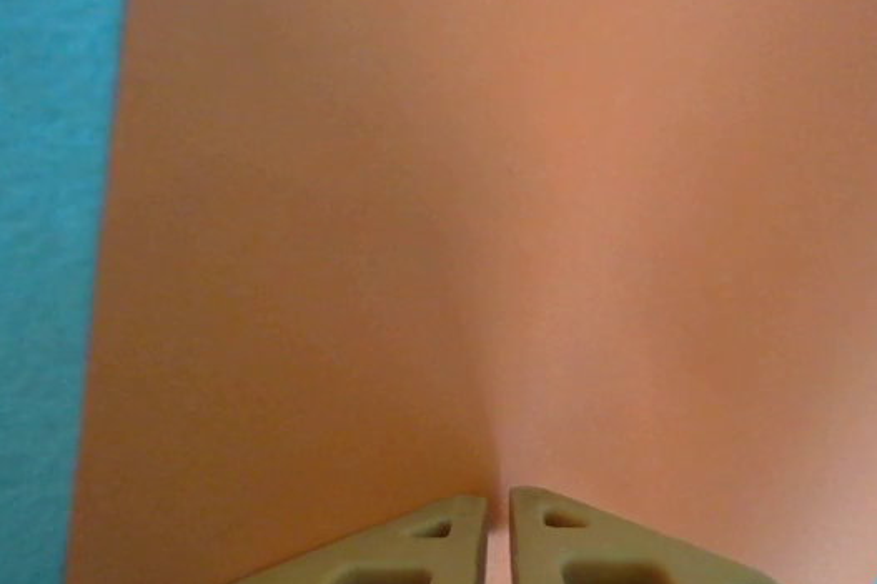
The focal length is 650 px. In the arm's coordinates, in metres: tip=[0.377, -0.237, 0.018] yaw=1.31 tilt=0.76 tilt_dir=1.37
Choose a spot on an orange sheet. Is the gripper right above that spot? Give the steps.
Orange sheet: at (543, 185)
Spot straight below the gripper: (491, 517)
Gap right in the image ≈ 0.006 m
Gap up in the image ≈ 0.048 m
Image right, in the arm's axes = (cos(yaw), sin(yaw)) = (cos(1.31), sin(1.31)) = (0.258, 0.966)
Image up, in the arm's axes = (-sin(yaw), cos(yaw)) = (-0.966, 0.258)
Move = gap right × image right + gap up × image up = 0.006 × (0.258, 0.966) + 0.048 × (-0.966, 0.258) = (-0.045, 0.018) m
Goal = tip + move = (0.377, -0.237) + (-0.045, 0.018) = (0.332, -0.219) m
Distance to move = √((-0.045)² + 0.018²) = 0.048 m
Lined up (within 0.02 m)? 0.048 ≥ 0.02, so no
